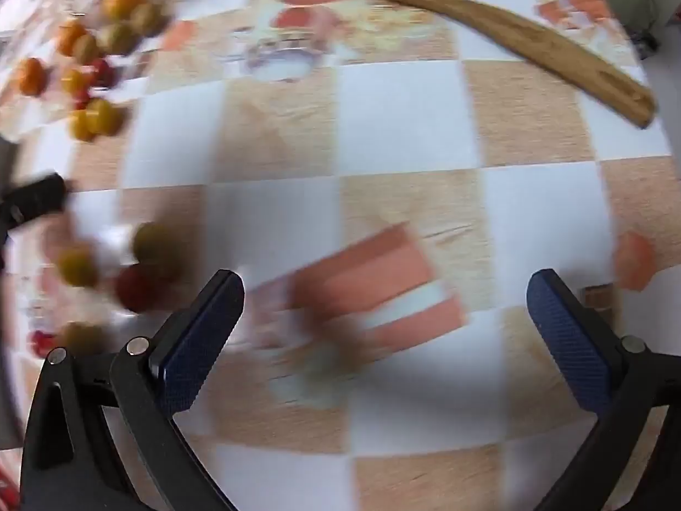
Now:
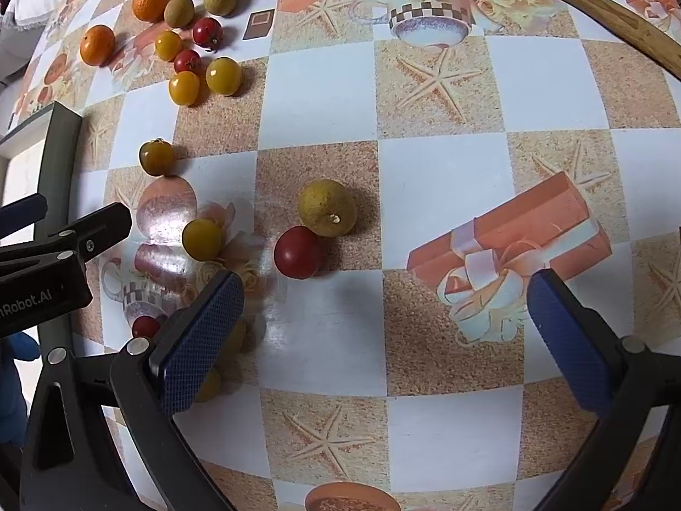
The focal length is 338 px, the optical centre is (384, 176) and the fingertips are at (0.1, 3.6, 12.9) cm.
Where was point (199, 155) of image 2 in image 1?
[80, 190]
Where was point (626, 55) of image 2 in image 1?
[523, 75]
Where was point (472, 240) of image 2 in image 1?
[285, 296]
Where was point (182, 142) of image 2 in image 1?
[70, 177]
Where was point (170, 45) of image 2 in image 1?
[74, 83]
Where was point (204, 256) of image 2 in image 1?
[79, 283]
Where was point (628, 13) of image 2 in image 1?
[528, 24]
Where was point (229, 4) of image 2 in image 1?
[125, 43]
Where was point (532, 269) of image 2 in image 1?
[352, 336]
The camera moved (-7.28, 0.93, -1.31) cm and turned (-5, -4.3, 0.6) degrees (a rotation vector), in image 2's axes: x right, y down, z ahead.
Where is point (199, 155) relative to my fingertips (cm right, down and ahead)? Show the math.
Same point in image 1: (80, 190)
Lens distortion: too large to triangulate
Estimated depth: about 18.0 cm
Right of the camera: about -11.0 cm
Down from the camera: about -1.3 cm
From the fingertips = (right, down, depth) - fingertips = (-11.0, -1.3, 18.0) - (0.1, 3.6, 12.9) = (-11.1, -4.9, 5.1) cm
Between the fingers? no
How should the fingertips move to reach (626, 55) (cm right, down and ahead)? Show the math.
Same point in image 1: (523, 75)
Lens distortion: too large to triangulate
Estimated depth: about 17.2 cm
Right of the camera: about 16.2 cm
Down from the camera: about -8.1 cm
From the fingertips = (right, down, depth) - fingertips = (16.2, -8.1, 17.2) - (0.1, 3.6, 12.9) = (16.1, -11.7, 4.3) cm
Between the fingers? no
